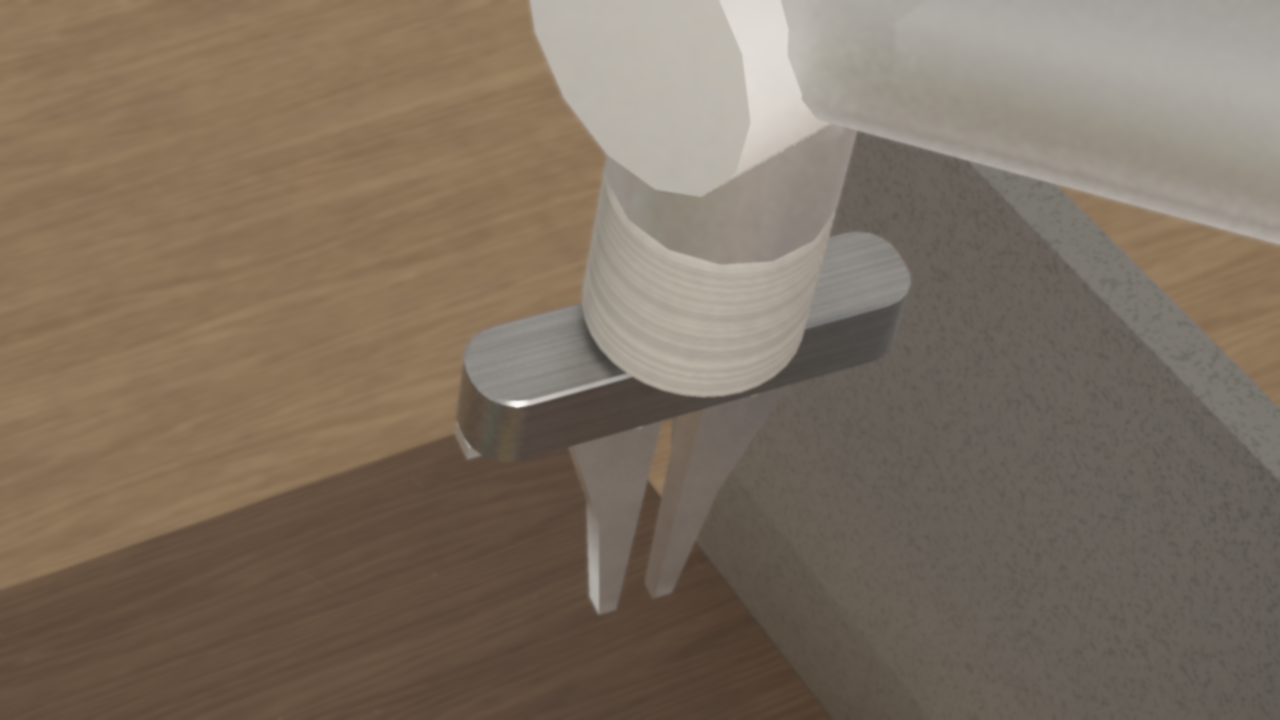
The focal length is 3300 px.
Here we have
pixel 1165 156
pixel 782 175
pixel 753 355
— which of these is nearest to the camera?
pixel 1165 156

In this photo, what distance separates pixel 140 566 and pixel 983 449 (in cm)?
34.7

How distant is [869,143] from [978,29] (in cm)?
52.3

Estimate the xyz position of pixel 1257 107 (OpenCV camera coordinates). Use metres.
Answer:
(0.116, -0.047, 0.621)

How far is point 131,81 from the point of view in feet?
9.860

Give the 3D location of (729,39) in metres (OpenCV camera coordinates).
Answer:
(0.019, -0.069, 0.709)

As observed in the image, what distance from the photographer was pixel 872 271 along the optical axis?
0.873 meters

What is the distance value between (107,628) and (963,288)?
1.200 ft

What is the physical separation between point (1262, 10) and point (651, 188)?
0.651 ft

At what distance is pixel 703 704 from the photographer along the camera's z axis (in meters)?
1.259

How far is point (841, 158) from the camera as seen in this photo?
78.7 centimetres

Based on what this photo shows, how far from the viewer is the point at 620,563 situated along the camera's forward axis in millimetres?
933

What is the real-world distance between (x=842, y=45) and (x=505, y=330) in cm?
17.2

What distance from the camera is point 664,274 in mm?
803

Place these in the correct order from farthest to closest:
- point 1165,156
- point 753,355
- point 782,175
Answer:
point 753,355 → point 782,175 → point 1165,156

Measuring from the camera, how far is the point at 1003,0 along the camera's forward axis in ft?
2.196

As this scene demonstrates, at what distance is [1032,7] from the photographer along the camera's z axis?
66.4 cm

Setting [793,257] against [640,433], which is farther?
[640,433]

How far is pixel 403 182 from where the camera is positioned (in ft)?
9.521

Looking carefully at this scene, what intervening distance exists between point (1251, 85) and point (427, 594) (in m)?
0.720

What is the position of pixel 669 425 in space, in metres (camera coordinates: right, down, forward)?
(0.024, 0.053, 2.673)

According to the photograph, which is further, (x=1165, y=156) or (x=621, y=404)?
(x=621, y=404)
